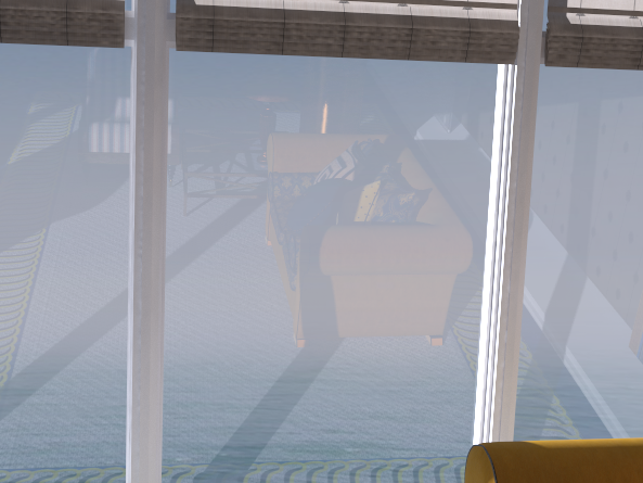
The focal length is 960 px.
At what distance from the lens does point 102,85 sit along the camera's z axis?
2512 centimetres

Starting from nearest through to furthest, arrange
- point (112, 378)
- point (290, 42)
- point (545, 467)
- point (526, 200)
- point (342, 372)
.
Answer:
point (545, 467) → point (290, 42) → point (526, 200) → point (112, 378) → point (342, 372)

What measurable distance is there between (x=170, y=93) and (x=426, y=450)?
11.9 metres

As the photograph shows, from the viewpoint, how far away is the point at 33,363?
78.5 ft

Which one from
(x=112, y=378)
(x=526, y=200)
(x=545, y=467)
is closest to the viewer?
(x=545, y=467)

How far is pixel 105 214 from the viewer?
80.6 feet

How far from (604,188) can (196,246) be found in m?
11.5

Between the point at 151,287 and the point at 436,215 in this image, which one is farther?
the point at 436,215

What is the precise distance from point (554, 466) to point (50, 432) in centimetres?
2324

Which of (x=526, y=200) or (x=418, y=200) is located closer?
(x=526, y=200)

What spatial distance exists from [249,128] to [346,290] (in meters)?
5.11

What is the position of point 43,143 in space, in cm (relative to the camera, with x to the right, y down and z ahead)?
(-705, -248, 2440)

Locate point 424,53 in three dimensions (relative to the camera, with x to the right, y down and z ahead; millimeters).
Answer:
(407, -742, 3769)

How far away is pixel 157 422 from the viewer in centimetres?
392

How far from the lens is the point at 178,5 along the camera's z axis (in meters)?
3.58

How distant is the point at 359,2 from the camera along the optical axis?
371 centimetres

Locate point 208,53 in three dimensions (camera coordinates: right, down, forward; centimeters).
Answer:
(-310, -515, 2621)

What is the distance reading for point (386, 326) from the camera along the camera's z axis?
2632cm

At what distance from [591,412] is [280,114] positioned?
1197 cm

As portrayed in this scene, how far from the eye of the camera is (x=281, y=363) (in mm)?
25762

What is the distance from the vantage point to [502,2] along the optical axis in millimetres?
3809

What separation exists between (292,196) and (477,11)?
22.3 meters

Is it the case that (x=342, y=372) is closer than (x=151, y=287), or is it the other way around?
(x=151, y=287)
